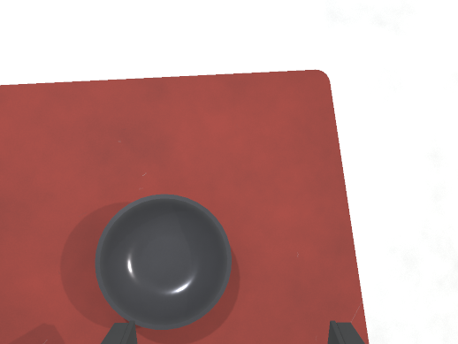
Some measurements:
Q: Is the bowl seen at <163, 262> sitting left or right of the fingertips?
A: Left.
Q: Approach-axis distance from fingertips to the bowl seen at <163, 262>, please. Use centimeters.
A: 12.8 cm.
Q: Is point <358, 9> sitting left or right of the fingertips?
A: Right.
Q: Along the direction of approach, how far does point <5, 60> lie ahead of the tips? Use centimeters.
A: 18.3 cm.
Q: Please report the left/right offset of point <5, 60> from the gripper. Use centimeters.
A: 16.8 cm to the left.
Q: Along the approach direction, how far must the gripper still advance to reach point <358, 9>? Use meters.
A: 0.257 m.
